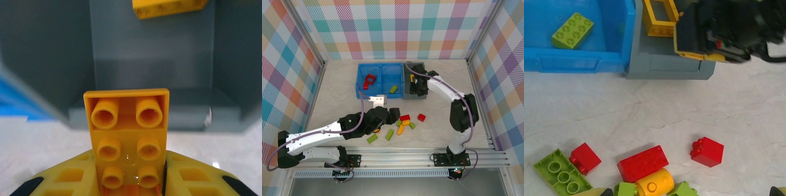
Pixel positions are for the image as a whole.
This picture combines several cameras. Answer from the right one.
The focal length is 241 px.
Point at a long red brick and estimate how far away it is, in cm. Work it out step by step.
Location: (642, 163)
Opposite edges: (621, 174), (665, 155)
Size in the image = sqrt((665 - 621)^2 + (174 - 155)^2) = 48 px
True size: about 6.5 cm
Depth = focal length * true size / size in the image = 241 * 6.5 / 48 = 32.6 cm
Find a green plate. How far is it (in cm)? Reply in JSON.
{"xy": [559, 173], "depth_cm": 27.6}
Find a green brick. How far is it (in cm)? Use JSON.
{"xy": [682, 195], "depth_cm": 32.0}
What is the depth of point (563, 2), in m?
0.393
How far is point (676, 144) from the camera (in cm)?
38.5
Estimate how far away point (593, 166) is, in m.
0.285
